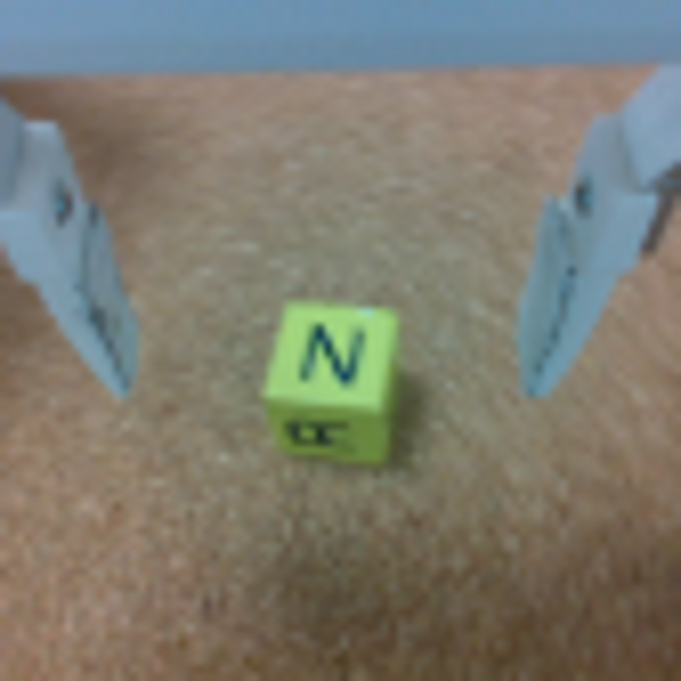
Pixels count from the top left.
1. Not the pixel distance, the real one: how far is point (579, 474) from point (603, 425), in cm? Leave out the unit.
1.9
2. Not the pixel distance, the real one: how far is point (77, 93) from point (336, 441), in cm? Leave out the unit.
21.8
3. Not the pixel distance, the real one: how far is point (295, 344) from point (385, 385), in cm? Leave out the unit.
2.9
